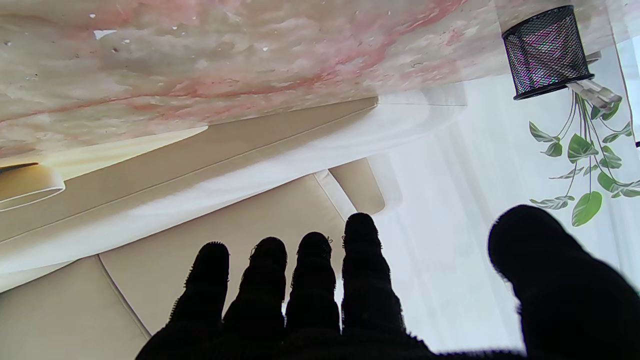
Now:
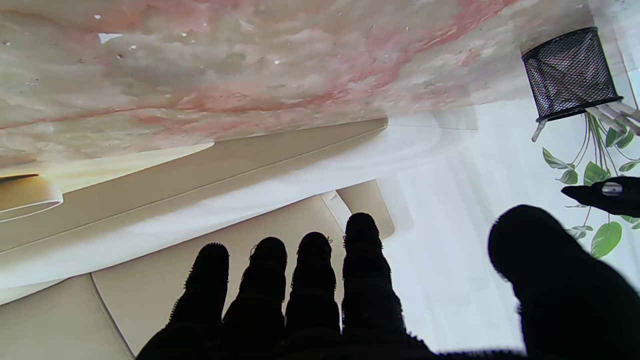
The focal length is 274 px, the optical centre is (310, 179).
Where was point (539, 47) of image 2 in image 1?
[518, 25]
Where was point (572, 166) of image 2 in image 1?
[557, 139]
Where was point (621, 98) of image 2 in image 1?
[592, 75]
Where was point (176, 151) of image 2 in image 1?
[171, 136]
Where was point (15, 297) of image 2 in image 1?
[29, 279]
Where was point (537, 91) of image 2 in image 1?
[514, 69]
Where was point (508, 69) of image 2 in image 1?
[493, 46]
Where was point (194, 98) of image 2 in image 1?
[187, 85]
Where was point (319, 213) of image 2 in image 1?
[313, 192]
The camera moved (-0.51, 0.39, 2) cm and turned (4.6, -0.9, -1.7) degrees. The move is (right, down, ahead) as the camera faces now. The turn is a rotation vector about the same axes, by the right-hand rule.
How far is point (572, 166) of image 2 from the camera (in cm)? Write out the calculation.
In image 1: (557, 139)
Lens distortion: small
Without the rotation = (557, 139) rotated by (-4.6, 0.9, 1.7) degrees = (564, 168)
Parallax in x = 564 - 572 = -8 px, too small to triangulate
Depth ≈ 76.9 cm
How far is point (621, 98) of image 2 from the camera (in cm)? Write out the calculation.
In image 1: (592, 75)
Lens distortion: too large to triangulate
Depth ≈ 32.5 cm
